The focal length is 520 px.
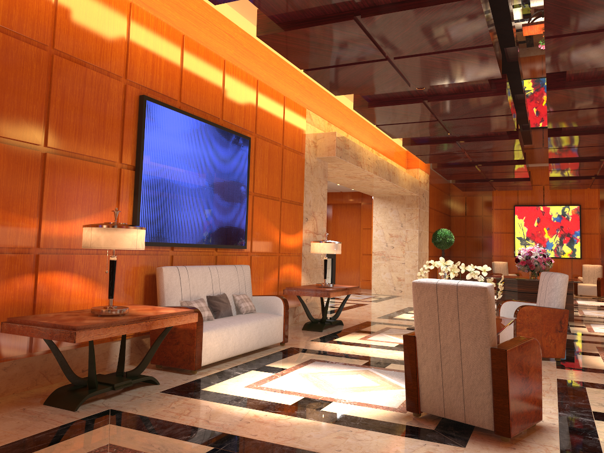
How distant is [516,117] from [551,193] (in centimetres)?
703

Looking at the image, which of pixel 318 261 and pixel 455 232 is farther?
pixel 455 232

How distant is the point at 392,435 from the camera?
3.25 metres

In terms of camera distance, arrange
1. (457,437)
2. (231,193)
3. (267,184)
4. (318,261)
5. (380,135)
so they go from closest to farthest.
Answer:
1. (457,437)
2. (231,193)
3. (267,184)
4. (318,261)
5. (380,135)

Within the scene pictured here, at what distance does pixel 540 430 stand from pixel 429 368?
0.81 meters

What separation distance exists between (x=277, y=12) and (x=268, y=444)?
375 cm

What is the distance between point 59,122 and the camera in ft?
13.9

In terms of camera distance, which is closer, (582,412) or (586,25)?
(582,412)

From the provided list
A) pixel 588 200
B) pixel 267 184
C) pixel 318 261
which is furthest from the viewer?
pixel 588 200

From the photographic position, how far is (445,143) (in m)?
10.1

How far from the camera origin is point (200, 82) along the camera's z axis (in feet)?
19.5

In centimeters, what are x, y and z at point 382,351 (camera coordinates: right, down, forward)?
(93, 168, 604)

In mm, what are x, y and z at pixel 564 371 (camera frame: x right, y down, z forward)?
(2628, 1663, 5227)

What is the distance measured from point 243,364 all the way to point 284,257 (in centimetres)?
278

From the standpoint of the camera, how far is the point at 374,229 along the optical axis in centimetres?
1481

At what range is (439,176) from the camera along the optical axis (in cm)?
1889

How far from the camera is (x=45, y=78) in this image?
13.5ft

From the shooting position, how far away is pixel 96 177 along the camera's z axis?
457 centimetres

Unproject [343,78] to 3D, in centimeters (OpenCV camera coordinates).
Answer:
(52, -158, 652)

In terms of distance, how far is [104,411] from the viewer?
3556 mm

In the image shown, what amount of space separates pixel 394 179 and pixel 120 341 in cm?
842

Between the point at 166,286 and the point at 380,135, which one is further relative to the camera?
the point at 380,135

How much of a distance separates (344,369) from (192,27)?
403 cm
